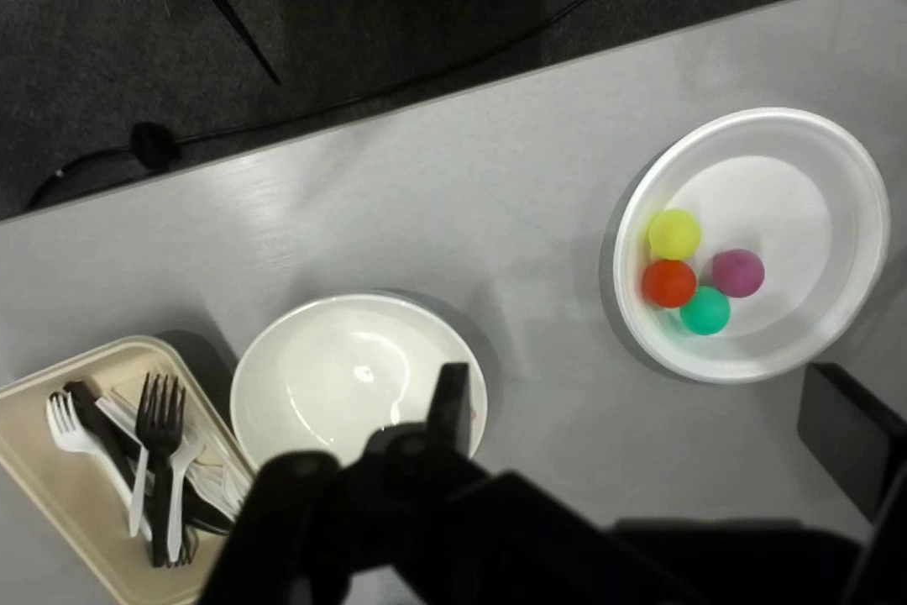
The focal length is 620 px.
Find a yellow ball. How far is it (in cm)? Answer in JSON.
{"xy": [675, 234], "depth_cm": 46.2}
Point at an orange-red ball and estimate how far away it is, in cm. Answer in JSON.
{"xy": [670, 284], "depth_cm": 46.4}
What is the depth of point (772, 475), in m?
0.59
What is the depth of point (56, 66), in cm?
104.2
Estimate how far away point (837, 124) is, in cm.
48.1
